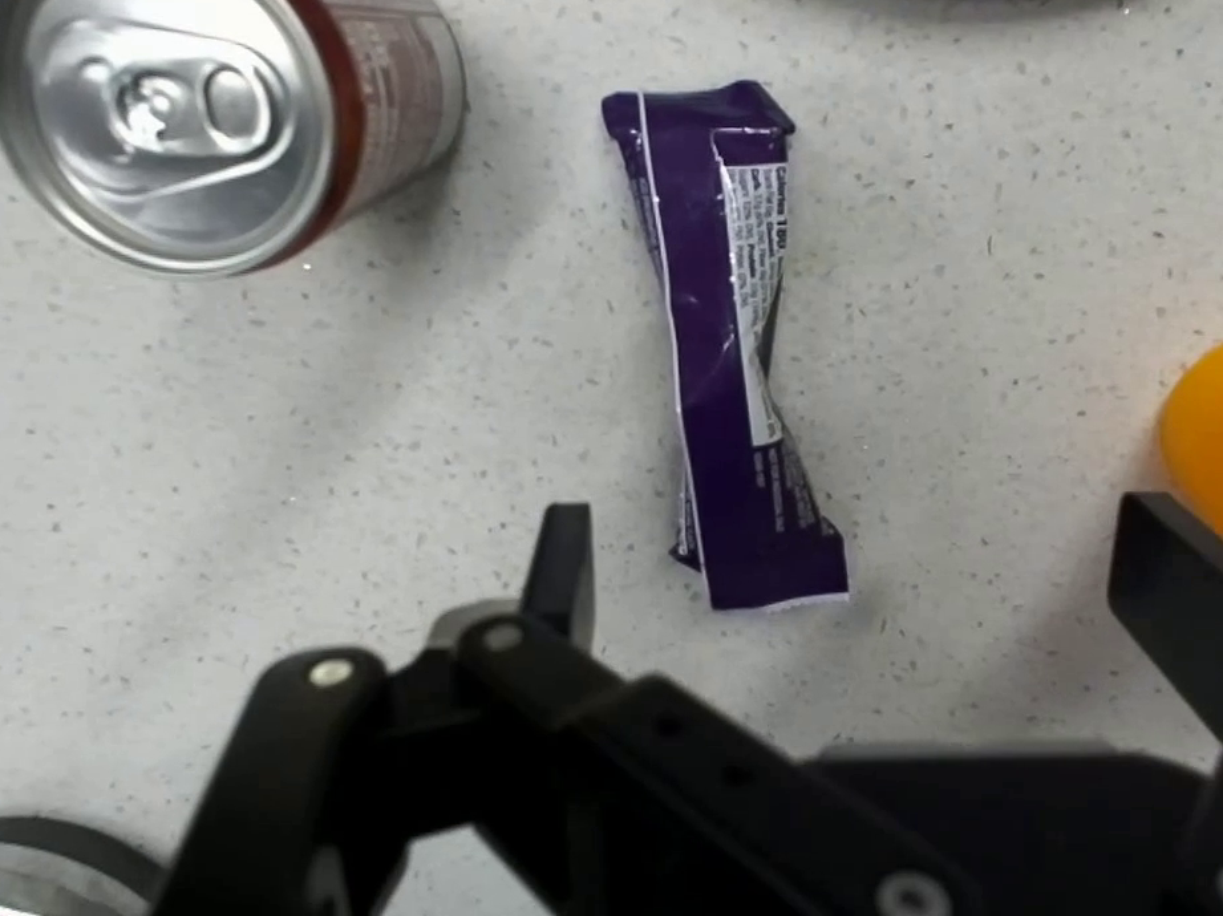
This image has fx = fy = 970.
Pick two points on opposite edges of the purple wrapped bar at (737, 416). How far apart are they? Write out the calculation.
True span ≈ 14.1 cm
Edge pixels: (694, 92), (763, 607)
Apparent span = √((763 - 694)² + (607 - 92)²) = 520 px
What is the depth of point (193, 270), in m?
0.161
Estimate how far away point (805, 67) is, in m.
0.246
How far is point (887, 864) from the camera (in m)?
0.071
